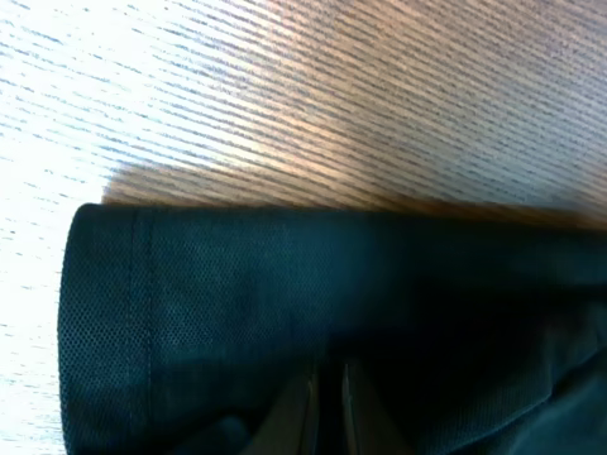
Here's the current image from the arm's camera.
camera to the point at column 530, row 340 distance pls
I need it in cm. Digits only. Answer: 14.0
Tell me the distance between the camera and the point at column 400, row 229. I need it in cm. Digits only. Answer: 12.7
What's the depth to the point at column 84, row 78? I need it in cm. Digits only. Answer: 10.8
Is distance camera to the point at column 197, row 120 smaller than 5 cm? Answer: No.
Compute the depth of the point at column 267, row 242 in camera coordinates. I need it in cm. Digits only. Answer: 12.0
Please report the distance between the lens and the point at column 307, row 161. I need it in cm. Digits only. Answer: 12.0
